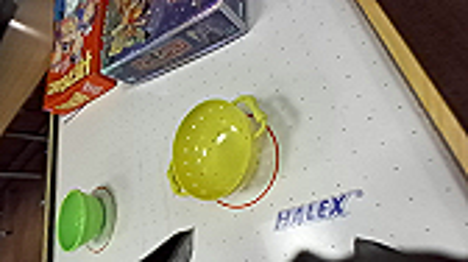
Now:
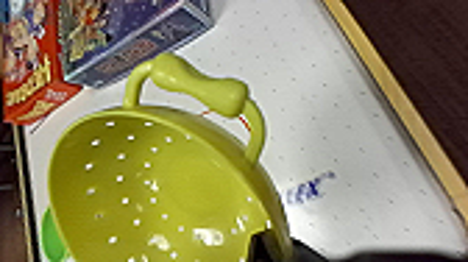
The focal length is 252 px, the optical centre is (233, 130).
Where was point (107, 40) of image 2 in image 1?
[145, 37]
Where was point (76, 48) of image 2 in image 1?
[116, 44]
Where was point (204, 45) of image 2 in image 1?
[237, 51]
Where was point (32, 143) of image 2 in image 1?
[64, 135]
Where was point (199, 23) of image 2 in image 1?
[234, 28]
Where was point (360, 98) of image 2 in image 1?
[397, 113]
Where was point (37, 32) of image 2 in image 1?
[84, 29]
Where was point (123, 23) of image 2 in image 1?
[162, 22]
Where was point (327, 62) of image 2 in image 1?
[364, 73]
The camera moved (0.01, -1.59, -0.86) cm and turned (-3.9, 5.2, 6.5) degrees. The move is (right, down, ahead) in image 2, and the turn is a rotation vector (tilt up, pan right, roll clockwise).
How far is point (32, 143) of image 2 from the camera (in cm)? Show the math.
In image 1: (64, 135)
Lens distortion: small
Corrected for the turn = (64, 135) rotated by (3.9, -5.2, -6.5) degrees = (30, 139)
Parallax in y = 139 − 143 = -4 px, too small to triangulate
Depth by eye ≈ 63.0 cm
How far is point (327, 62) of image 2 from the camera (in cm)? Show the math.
In image 1: (364, 73)
Lens distortion: small
Corrected for the turn = (364, 73) rotated by (3.9, -5.2, -6.5) degrees = (330, 44)
Parallax in y = 44 − 62 = -18 px
Pixels from centre = 44 − 130 = -86 px
Depth = (focal length × move down − pixels from centre × move ahead) / parallax = (252 × (-1.59) − (-86) × (-0.86)) / (-18) = (-400.68 − 73.96) / (-18) = -474.64 / (-18) = 26.4 cm
